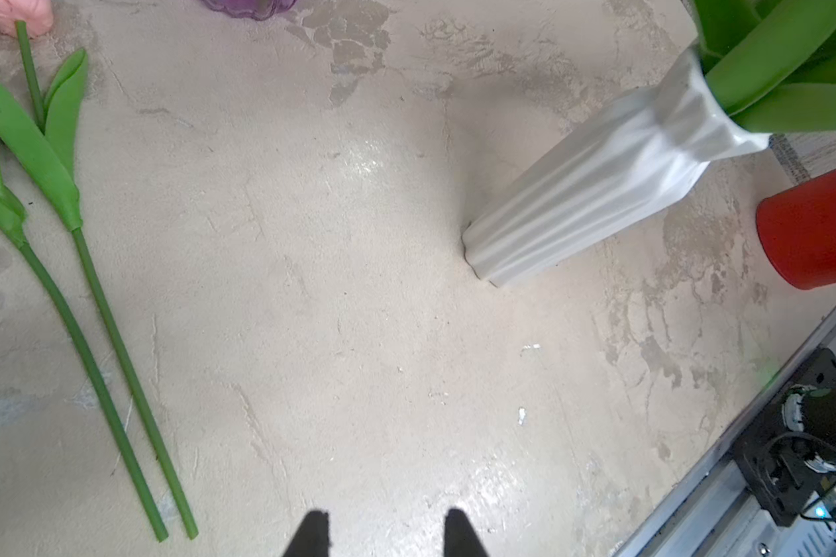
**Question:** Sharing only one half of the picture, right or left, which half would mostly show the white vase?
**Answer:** right

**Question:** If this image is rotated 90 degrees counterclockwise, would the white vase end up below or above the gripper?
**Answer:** above

